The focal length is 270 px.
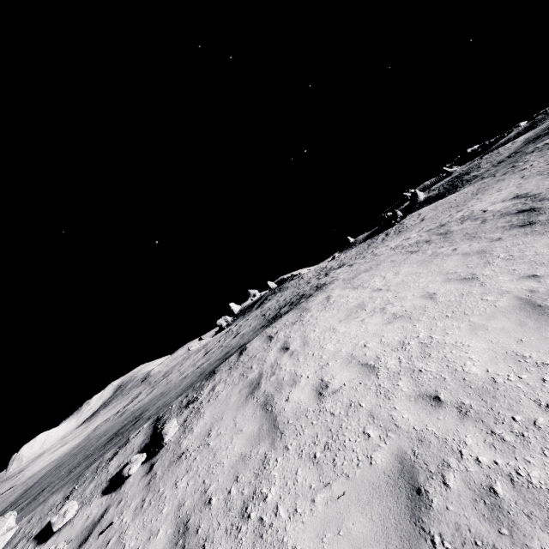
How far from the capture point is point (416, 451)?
3.53m

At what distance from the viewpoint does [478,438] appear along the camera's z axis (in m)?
3.31

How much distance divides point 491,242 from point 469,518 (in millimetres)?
9093

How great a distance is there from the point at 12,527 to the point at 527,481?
936 cm

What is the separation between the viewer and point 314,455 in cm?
420

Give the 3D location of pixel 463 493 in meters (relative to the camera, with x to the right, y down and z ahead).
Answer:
(1.99, 2.31, 2.89)

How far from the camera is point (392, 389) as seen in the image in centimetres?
464

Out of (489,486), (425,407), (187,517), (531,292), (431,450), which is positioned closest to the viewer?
(489,486)

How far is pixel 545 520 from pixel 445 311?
14.1 ft

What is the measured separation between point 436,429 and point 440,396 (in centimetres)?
58

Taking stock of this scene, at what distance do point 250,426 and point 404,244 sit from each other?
16.1m

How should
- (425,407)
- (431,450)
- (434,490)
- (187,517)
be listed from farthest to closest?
(187,517)
(425,407)
(431,450)
(434,490)

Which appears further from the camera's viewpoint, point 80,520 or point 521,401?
point 80,520

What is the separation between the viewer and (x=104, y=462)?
712 cm

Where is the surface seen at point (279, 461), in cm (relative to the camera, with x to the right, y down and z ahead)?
(8, 301, 441)

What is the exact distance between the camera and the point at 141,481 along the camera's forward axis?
5707mm

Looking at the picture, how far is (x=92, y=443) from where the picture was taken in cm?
1327

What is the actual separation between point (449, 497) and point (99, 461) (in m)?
8.25

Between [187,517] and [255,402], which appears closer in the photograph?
[187,517]

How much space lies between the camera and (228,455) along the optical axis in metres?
5.11

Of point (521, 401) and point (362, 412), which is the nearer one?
point (521, 401)

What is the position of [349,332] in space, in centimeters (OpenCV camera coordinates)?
(198, 153, 724)

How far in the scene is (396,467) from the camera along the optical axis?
3461mm
